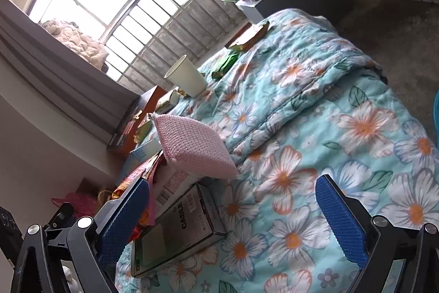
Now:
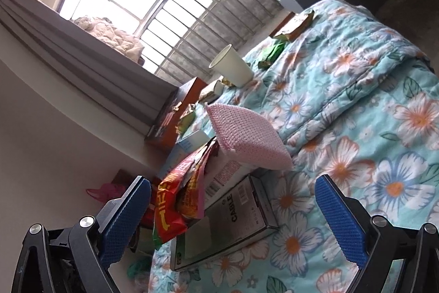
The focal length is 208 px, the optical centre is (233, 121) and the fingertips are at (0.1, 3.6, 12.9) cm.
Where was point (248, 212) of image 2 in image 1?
[196, 220]
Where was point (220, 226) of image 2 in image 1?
[171, 233]
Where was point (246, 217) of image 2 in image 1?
[195, 224]
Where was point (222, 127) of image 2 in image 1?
[166, 137]
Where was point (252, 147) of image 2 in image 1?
[194, 157]
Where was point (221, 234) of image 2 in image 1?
[173, 240]
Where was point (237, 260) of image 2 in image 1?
[191, 266]
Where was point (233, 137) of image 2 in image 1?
[175, 148]
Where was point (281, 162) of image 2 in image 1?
[225, 171]
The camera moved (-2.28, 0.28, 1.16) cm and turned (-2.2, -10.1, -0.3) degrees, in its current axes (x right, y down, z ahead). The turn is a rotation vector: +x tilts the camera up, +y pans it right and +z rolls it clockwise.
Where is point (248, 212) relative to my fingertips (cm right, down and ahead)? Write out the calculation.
Same point in image 1: (196, 220)
Lens distortion: too large to triangulate
Depth by eye ≈ 23.2 cm
Right of the camera ≈ 1.8 cm
Down from the camera ≈ 11.0 cm
From the fingertips = (right, down, depth) - fingertips = (1.8, 11.0, 23.2) - (0.1, 3.6, 12.9) = (1.7, 7.4, 10.3) cm
Would the fingertips close on that exact spot? no
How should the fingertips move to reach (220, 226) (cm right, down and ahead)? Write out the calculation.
Same point in image 1: (171, 233)
Lens distortion: too large to triangulate
Depth by eye ≈ 25.4 cm
Right of the camera ≈ -1.9 cm
Down from the camera ≈ 14.2 cm
From the fingertips = (right, down, depth) - fingertips = (-1.9, 14.2, 25.4) - (0.1, 3.6, 12.9) = (-2.0, 10.6, 12.5) cm
Would the fingertips close on that exact spot? no
